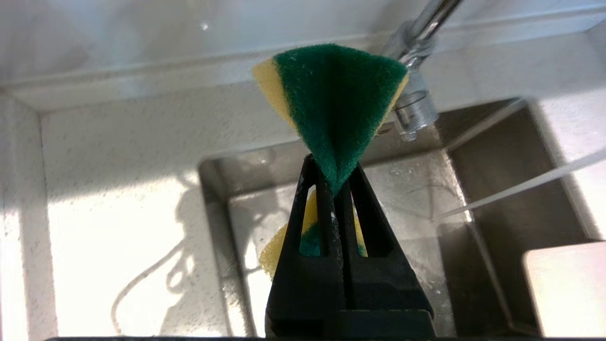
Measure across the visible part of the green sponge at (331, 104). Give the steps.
Actual size ≈ 3.4 cm
Endpoints: (296, 129), (396, 61)
Size in pixels = sqrt((396 - 296)^2 + (129 - 61)^2) = 121 px
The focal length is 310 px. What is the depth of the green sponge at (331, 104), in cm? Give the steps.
Depth = focal length * actual size / size in pixels = 310 * 3.4 / 121 = 8.7 cm
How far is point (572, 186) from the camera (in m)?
0.437
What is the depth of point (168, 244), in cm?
33.3
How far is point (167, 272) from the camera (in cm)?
32.7
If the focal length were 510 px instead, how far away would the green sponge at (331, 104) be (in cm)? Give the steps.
Depth = focal length * actual size / size in pixels = 510 * 3.4 / 121 = 14.3 cm
